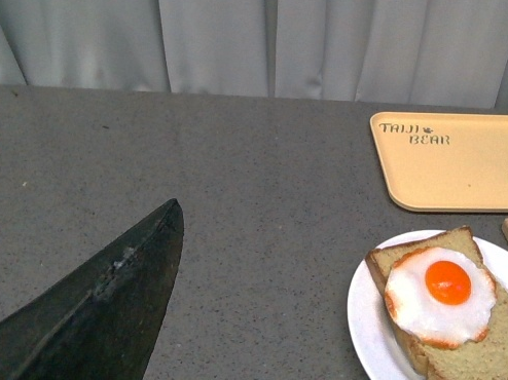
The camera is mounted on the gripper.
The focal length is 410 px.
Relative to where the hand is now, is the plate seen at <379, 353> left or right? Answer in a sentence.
Measured against the claw, the plate seen at <379, 353> lies right.

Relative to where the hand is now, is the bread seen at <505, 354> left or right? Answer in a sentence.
Measured against the claw, the bread seen at <505, 354> lies right.

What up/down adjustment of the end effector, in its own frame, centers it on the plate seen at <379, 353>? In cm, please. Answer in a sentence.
The up/down move of the end effector in its own frame that lines it up with the plate seen at <379, 353> is 24 cm down.

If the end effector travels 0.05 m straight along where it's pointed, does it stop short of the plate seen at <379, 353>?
yes

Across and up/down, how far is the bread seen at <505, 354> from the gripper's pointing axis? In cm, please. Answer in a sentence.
In the gripper's own frame, pointing the fingers straight at the bread seen at <505, 354> calls for a shift of 14 cm right and 24 cm down.

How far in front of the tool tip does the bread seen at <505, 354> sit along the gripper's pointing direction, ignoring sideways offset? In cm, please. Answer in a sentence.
Moving straight along its axis, the tool tip reaches the level of the bread seen at <505, 354> after 12 cm.

